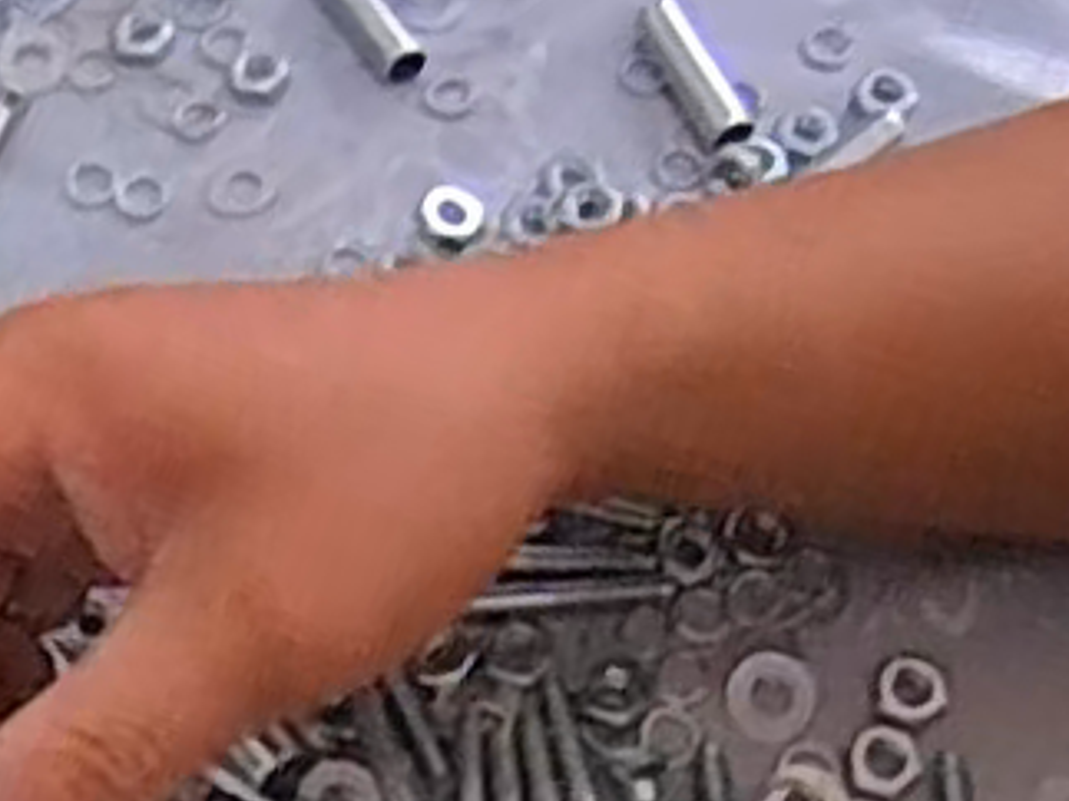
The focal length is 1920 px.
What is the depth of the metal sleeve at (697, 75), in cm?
44.1
